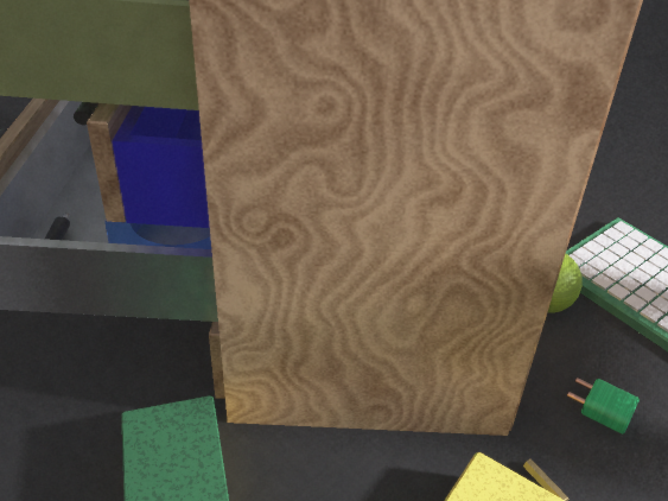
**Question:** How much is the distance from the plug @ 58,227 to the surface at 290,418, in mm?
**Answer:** Just about 237 millimetres.

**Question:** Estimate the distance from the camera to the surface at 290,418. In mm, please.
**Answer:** About 579 millimetres from the camera.

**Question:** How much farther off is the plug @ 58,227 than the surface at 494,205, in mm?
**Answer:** Around 156 millimetres deeper.

